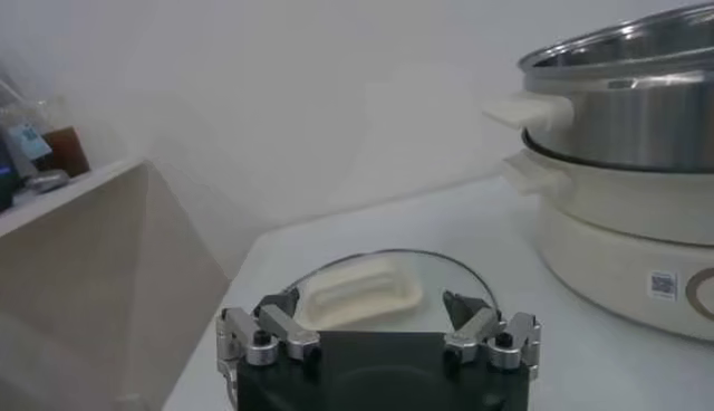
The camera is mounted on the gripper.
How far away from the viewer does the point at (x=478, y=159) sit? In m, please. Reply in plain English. It's 0.667m away.
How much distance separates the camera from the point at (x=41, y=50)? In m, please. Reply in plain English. 0.635m, roughly.
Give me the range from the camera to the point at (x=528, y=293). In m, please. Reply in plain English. That's 0.384m.
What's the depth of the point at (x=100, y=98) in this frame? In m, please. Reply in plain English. It's roughly 0.660m from the lens.
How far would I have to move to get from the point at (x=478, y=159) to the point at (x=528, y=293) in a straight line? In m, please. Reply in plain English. My estimate is 0.336m.
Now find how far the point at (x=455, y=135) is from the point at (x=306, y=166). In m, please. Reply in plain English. approx 0.278m
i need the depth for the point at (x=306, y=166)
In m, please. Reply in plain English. About 0.687m.
